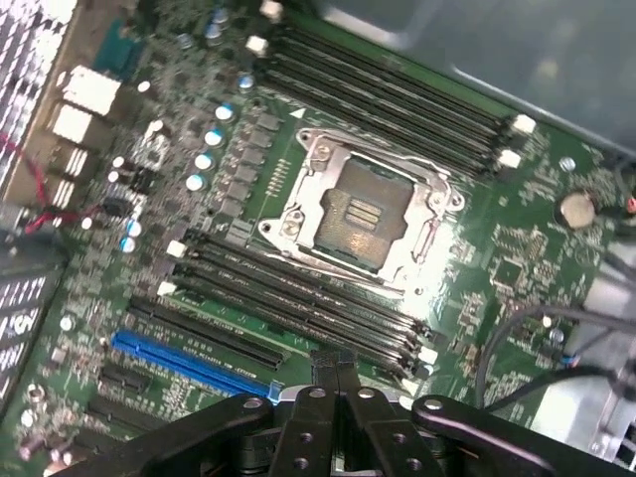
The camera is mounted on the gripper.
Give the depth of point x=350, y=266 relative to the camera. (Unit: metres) Depth: 0.218 metres.
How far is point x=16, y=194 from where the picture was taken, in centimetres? It's 18.6 centimetres away.
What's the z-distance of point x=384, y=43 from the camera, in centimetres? Roughly 21.9 centimetres from the viewpoint.
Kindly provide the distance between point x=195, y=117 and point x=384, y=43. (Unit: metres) That's roughly 0.114 metres.
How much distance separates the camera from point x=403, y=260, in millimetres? It's roughly 220 millimetres from the lens.
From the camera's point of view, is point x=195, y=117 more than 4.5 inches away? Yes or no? yes
